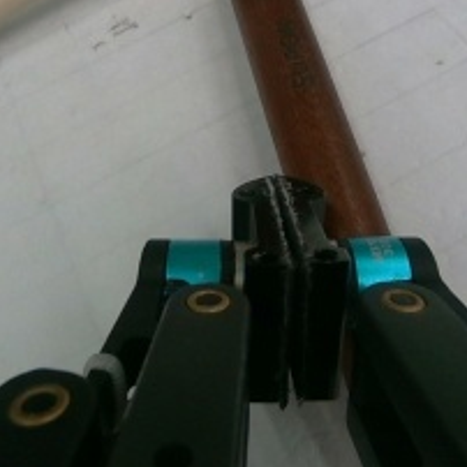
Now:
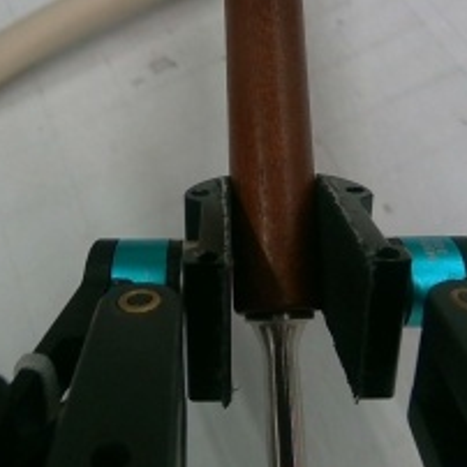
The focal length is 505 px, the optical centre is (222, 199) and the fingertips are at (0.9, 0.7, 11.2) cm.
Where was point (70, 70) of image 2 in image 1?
[29, 38]
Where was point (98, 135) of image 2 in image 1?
[56, 100]
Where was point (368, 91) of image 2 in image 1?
[336, 38]
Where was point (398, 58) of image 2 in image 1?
[367, 4]
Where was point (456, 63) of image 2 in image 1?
[428, 5]
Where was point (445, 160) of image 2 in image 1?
[419, 102]
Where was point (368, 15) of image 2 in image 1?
out of view
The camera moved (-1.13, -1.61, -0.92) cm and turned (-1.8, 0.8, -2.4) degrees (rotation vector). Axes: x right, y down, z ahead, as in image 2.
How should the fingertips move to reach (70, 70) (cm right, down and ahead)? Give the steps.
Match in image 1: (29, 38)
Lens distortion: small
Without the rotation = (29, 38) rotated by (1.8, -0.8, 2.4) degrees = (26, 11)
Parallax in y = 11 − 70 = -59 px
Pixels from centre = 11 − 199 = -188 px
Depth = (focal length × move down − pixels from centre × move ahead) / parallax = (505 × (-1.61) − (-188) × (-0.92)) / (-59) = (-813.05 − 172.96) / (-59) = -986.01 / (-59) = 16.7 cm
Right of the camera = (x − centre x) × depth / focal length = (70 − 222) × 16.7 / 505 = -5.0 cm
Down from the camera = (y − centre y) × depth / focal length = (70 − 199) × 16.7 / 505 = -4.3 cm
Offset = (right, down, depth) − fingertips = (-5.0, -4.3, 16.7) − (0.9, 0.7, 11.2) = (-5.9, -5.0, 5.5) cm
Between the fingers? no
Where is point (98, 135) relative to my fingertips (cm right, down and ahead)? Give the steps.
Match in image 1: (56, 100)
Lens distortion: small
Without the rotation = (56, 100) rotated by (1.8, -0.8, 2.4) degrees = (52, 76)
Parallax in y = 76 − 135 = -59 px
Pixels from centre = 76 − 199 = -123 px
Depth = (focal length × move down − pixels from centre × move ahead) / parallax = (505 × (-1.61) − (-123) × (-0.92)) / (-59) = (-813.05 − 113.16) / (-59) = -926.21 / (-59) = 15.7 cm
Right of the camera = (x − centre x) × depth / focal length = (98 − 222) × 15.7 / 505 = -3.9 cm
Down from the camera = (y − centre y) × depth / focal length = (135 − 199) × 15.7 / 505 = -2.0 cm
Offset = (right, down, depth) − fingertips = (-3.9, -2.0, 15.7) − (0.9, 0.7, 11.2) = (-4.8, -2.7, 4.5) cm
Between the fingers? no
